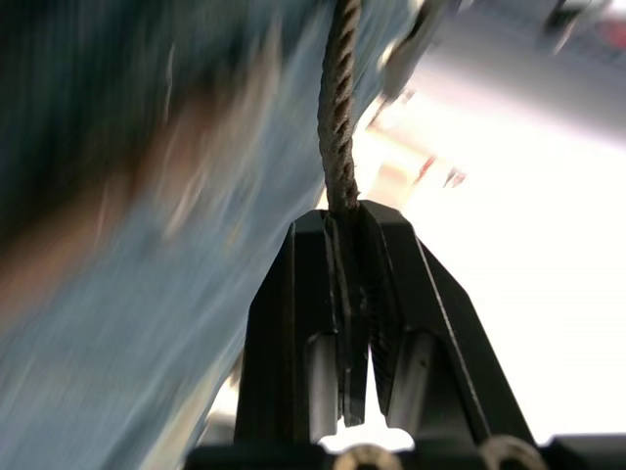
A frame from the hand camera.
Judging by eye, pixel x=118, y=398 is 15.1 cm from the camera.
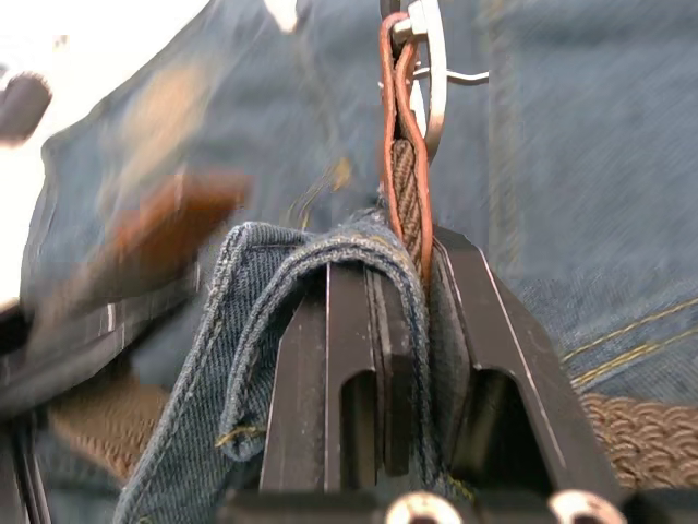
Judging by eye, pixel x=226, y=334 is 8.0 cm from the camera.
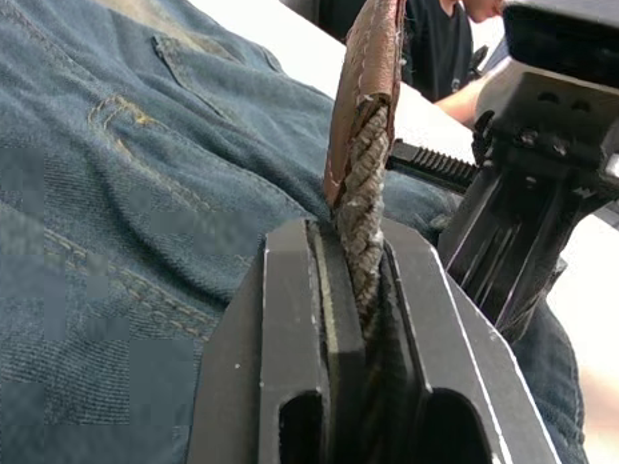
Judging by eye, pixel x=199, y=276 is 15.7 cm from the camera.
